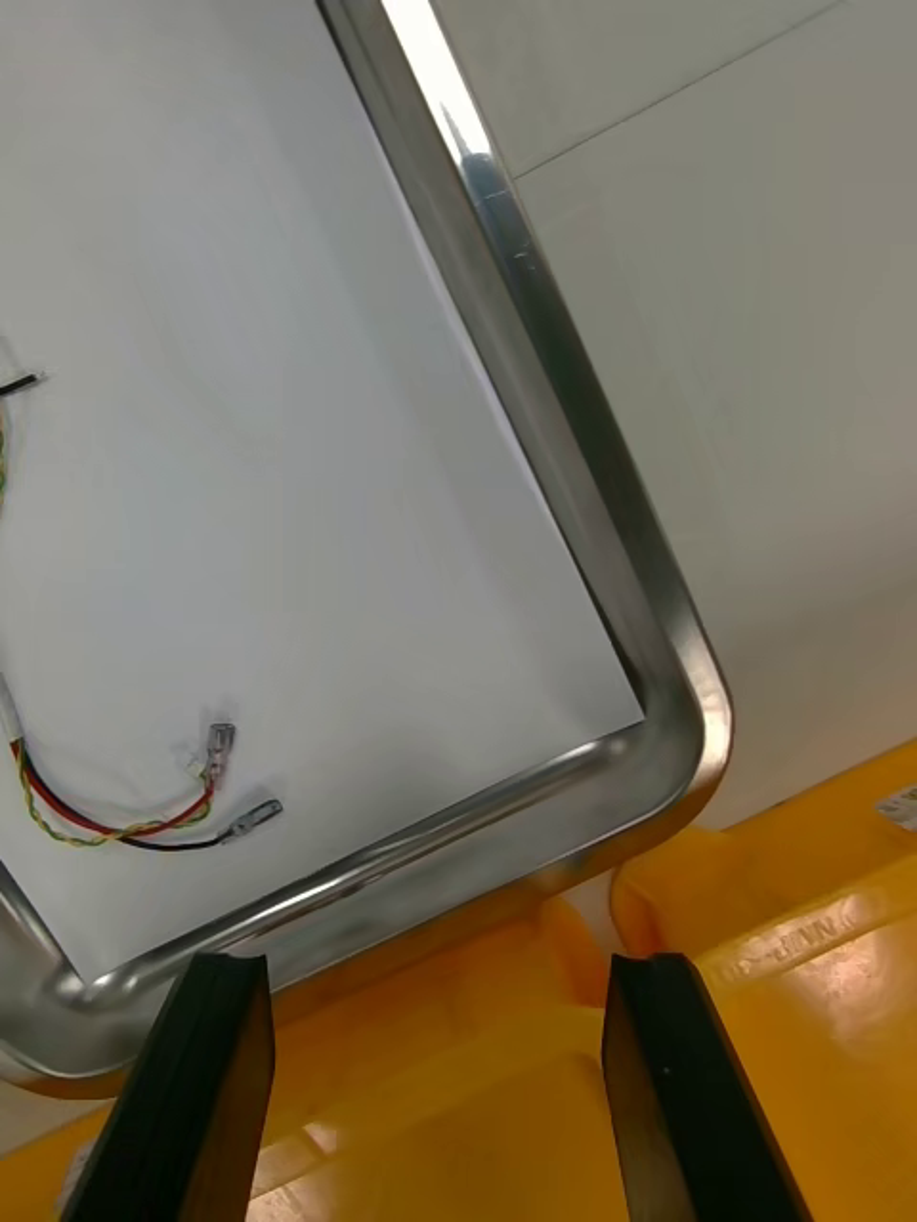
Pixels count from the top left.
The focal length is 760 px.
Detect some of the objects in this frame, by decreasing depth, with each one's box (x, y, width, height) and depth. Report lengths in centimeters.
1. wire harness: [0, 374, 283, 479], 24.8 cm
2. silver metal tray: [0, 0, 732, 1094], 24.2 cm
3. white paper sheet: [0, 0, 640, 976], 22.5 cm
4. yellow plastic bin: [0, 901, 629, 321], 19.9 cm
5. yellow plastic bin: [611, 745, 306, 477], 19.4 cm

